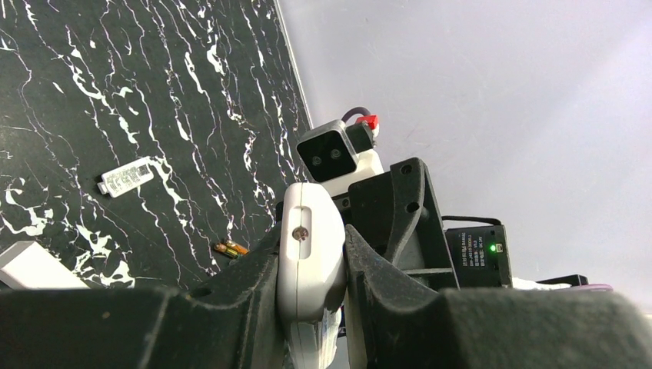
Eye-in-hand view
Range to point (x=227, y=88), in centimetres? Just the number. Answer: 48.6
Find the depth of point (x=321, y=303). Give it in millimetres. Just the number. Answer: 95
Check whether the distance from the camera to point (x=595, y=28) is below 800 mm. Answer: Yes
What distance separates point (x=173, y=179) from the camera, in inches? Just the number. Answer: 15.0
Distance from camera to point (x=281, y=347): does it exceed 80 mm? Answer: Yes
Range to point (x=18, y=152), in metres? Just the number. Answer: 0.251
